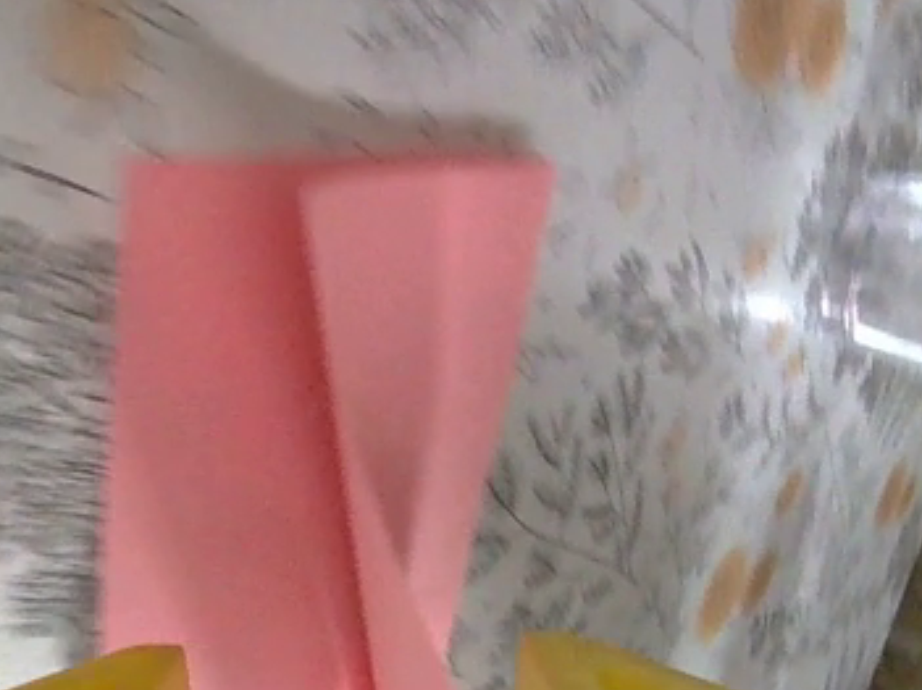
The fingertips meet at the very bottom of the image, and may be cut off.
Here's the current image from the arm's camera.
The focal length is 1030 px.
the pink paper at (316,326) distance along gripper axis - 9.2cm
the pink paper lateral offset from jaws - 0.5cm to the left
